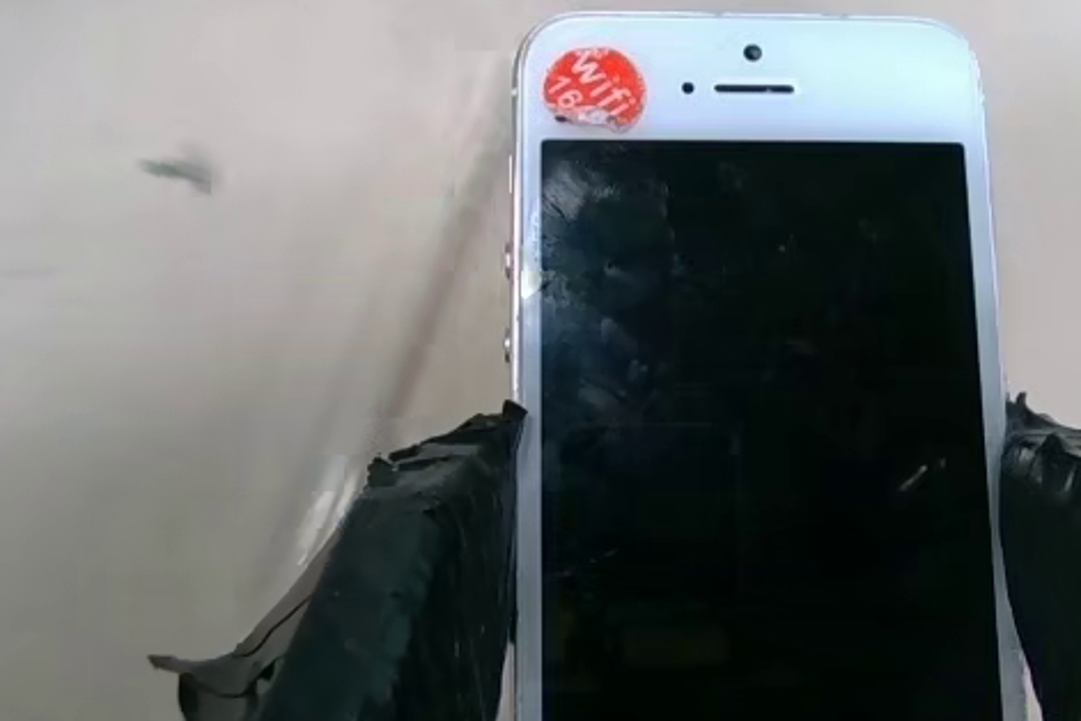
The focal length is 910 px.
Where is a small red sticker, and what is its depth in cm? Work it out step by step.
Pixel: (595, 83)
Edges: (545, 88), (643, 88)
Size in the image = 643 - 545 = 98 px
Actual size ~ 1.2 cm
Depth = focal length * actual size / size in the image = 910 * 1.2 / 98 = 11.1 cm
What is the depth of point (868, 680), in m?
0.092
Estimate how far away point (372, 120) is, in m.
0.146
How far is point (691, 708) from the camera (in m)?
0.090
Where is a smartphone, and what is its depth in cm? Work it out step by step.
Pixel: (774, 719)
Edges: (520, 477), (997, 468)
Size in the image = sqrt((997 - 520)**2 + (477 - 468)**2) = 477 px
Actual size ~ 5.1 cm
Depth = focal length * actual size / size in the image = 910 * 5.1 / 477 = 9.7 cm
